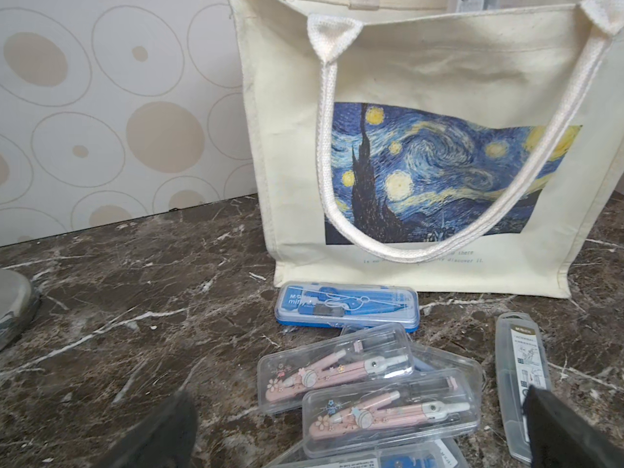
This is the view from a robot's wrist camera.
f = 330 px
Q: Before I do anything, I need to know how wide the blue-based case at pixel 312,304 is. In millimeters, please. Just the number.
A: 44
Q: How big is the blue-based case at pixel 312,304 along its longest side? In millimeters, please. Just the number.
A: 155
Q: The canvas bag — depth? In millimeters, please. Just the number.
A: 325
